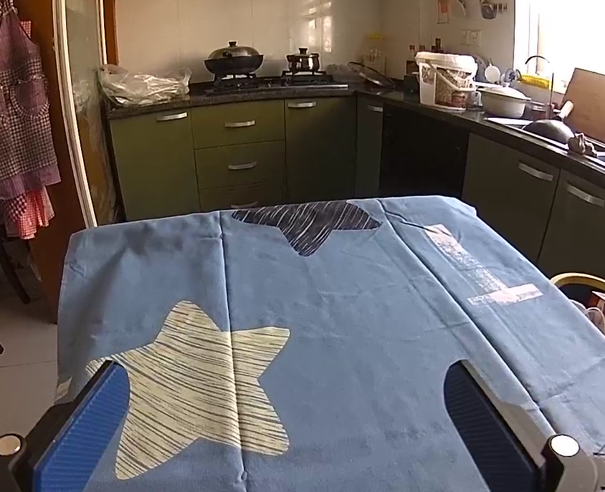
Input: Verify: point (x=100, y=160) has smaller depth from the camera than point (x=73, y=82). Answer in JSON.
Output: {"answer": false}
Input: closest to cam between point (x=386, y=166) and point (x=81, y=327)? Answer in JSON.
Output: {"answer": "point (x=81, y=327)"}
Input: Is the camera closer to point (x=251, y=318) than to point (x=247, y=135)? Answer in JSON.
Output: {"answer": true}
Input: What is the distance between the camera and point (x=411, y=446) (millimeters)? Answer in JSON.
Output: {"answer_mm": 265}
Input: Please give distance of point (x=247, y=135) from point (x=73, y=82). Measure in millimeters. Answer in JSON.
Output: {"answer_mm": 920}
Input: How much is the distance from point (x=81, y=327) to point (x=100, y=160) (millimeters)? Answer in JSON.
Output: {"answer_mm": 1358}
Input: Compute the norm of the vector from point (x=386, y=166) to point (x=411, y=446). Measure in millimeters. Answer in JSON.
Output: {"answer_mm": 1640}
